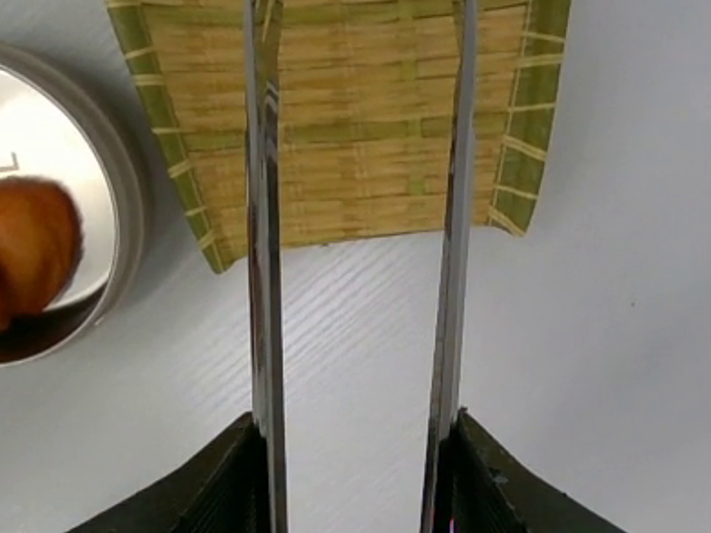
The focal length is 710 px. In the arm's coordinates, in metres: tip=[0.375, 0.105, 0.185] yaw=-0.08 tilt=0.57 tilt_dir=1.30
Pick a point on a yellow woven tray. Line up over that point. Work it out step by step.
Yellow woven tray: at (352, 162)
Spot straight below the gripper: (308, 258)
Offset right in the image ≈ 0.017 m
Offset up in the image ≈ 0.043 m
Image right, in the arm's axes = (cos(yaw), sin(yaw)) = (cos(-0.08), sin(-0.08)) = (0.997, -0.080)
Image up, in the arm's axes = (-sin(yaw), cos(yaw)) = (0.080, 0.997)
Move = offset right × image right + offset up × image up = 0.017 × (0.997, -0.080) + 0.043 × (0.080, 0.997) = (0.020, 0.042) m
Target = tip + move = (0.375, 0.105) + (0.020, 0.042) = (0.395, 0.147) m
Length of the move = √(0.020² + 0.042²) = 0.047 m
Lined up already (within 0.02 m)? 0.047 ≥ 0.02, so no
